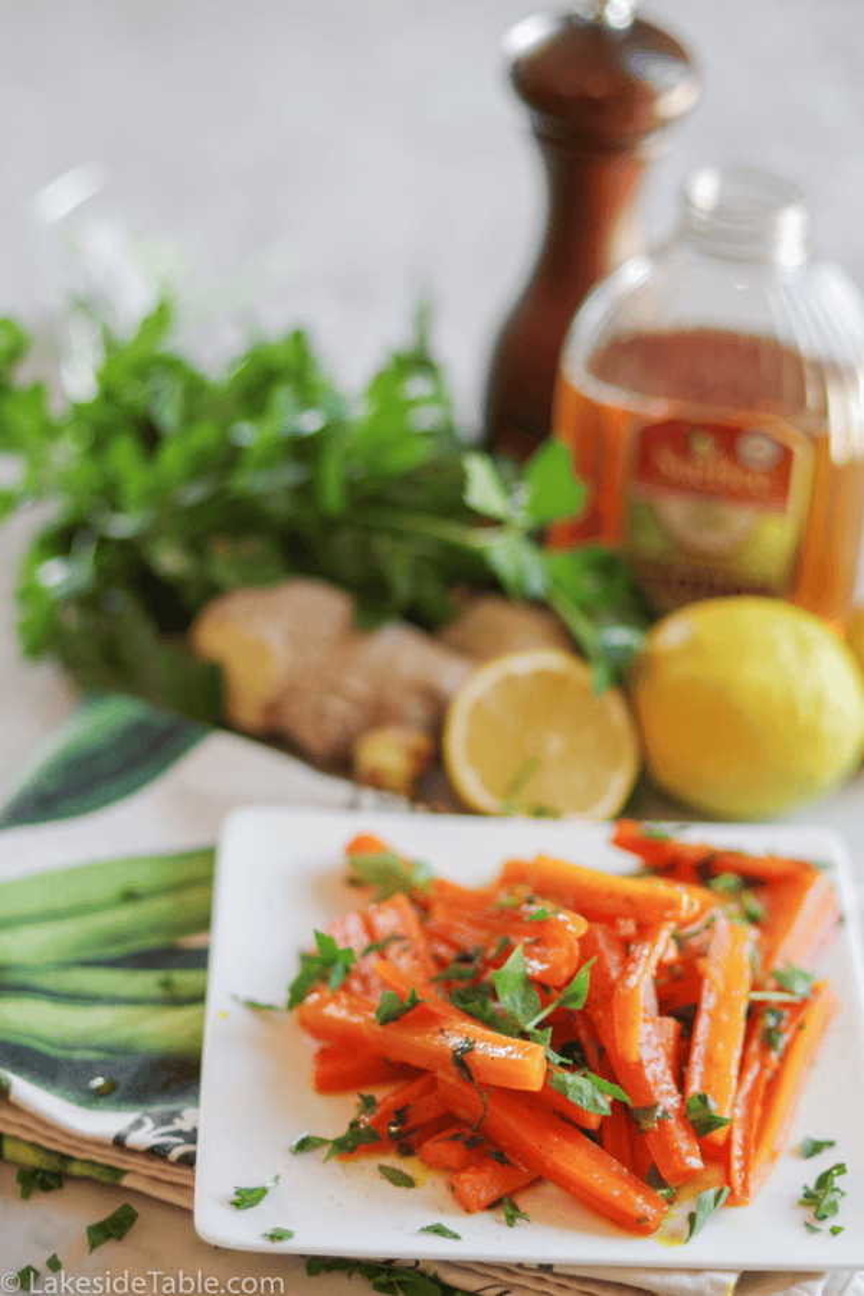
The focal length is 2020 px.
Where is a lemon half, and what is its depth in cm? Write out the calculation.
Pixel: (540, 739)
Edges: (447, 716), (640, 762)
Size in pixels = sqrt((640 - 447)^2 + (762 - 716)^2) = 198 px
True size: about 6.4 cm
Distance from the camera = focal length * true size / size in pixels = 2020 * 6.4 / 198 = 65.3 cm
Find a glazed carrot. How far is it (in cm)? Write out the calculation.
Pixel: (644, 1070)
Edges: (586, 932), (684, 1180)
Size in pixels = sqrt((684 - 586)^2 + (1180 - 932)^2) = 267 px
True size: about 6.6 cm
Distance from the camera = focal length * true size / size in pixels = 2020 * 6.6 / 267 = 49.9 cm
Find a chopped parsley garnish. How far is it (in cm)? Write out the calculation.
Pixel: (390, 874)
Edges: (352, 867), (431, 880)
Size in pixels = sqrt((431 - 352)^2 + (880 - 867)^2) = 80 px
True size: about 2.3 cm
Distance from the camera = focal length * true size / size in pixels = 2020 * 2.3 / 80 = 58.1 cm
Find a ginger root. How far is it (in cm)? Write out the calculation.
Pixel: (323, 667)
Edges: (190, 638), (450, 696)
Size in pixels = sqrt((450 - 190)^2 + (696 - 638)^2) = 266 px
True size: about 8.9 cm
Distance from the camera = focal length * true size / size in pixels = 2020 * 8.9 / 266 = 67.6 cm
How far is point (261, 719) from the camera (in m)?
0.683
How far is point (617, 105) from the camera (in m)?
0.665
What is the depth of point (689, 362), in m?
0.687
